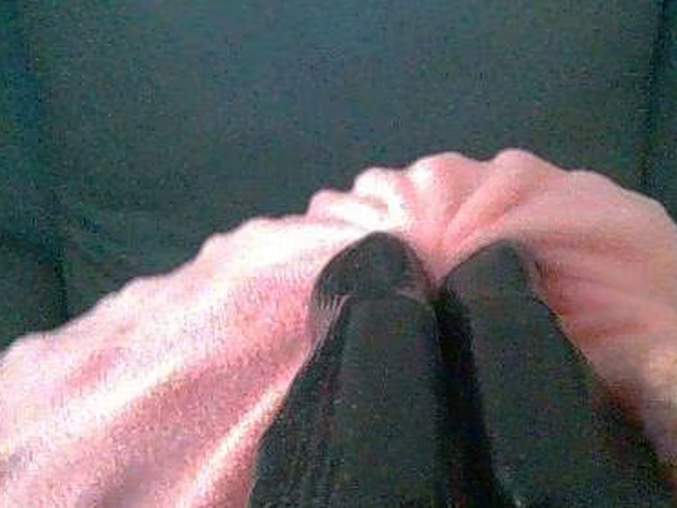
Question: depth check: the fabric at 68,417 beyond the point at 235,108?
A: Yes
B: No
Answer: B

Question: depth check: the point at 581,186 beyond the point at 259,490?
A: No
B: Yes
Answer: B

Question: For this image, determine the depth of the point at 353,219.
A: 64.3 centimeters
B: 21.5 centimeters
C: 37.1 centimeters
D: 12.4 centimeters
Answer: D

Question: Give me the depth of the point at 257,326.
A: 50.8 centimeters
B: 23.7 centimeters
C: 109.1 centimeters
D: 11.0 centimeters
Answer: D

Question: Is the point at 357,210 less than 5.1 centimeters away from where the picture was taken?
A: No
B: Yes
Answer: A

